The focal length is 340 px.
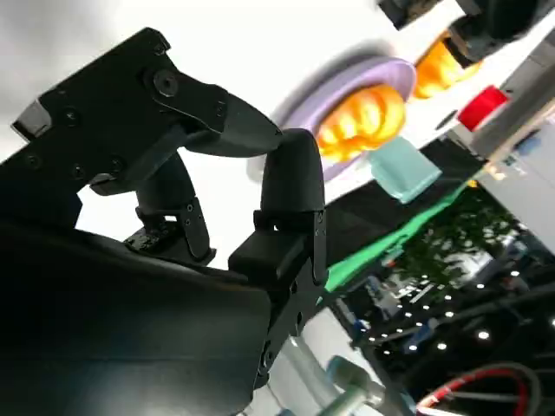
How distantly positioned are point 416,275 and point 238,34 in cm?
473.6

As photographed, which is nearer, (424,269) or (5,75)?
(5,75)

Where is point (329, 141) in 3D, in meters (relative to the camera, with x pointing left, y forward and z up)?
(-0.052, 0.344, 0.070)

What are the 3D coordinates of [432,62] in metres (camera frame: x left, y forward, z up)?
(-0.171, 0.373, 0.164)

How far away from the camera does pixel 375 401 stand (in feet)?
4.57

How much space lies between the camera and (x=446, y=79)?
1.235 ft

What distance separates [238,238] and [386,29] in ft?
1.06

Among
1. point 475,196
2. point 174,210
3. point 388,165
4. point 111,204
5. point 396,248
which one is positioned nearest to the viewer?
point 174,210

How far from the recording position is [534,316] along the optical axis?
4361mm

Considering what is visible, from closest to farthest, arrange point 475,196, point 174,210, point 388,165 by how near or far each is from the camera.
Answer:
1. point 174,210
2. point 388,165
3. point 475,196

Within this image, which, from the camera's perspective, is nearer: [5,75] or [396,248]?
[5,75]

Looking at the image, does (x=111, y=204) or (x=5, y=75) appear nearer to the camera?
(x=5, y=75)

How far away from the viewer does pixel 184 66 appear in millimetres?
196

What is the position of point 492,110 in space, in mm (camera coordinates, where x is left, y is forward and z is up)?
(-446, 699, 209)

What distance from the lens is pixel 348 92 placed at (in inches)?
12.71

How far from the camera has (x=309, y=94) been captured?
0.30m

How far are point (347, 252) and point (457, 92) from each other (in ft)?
1.66

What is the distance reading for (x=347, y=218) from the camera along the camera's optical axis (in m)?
1.00

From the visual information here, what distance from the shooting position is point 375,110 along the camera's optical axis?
0.33 m

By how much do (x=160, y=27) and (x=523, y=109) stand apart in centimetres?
217.8

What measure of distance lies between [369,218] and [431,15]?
0.73 m

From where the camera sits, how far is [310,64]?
10.46 inches

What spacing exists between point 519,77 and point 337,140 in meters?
2.00
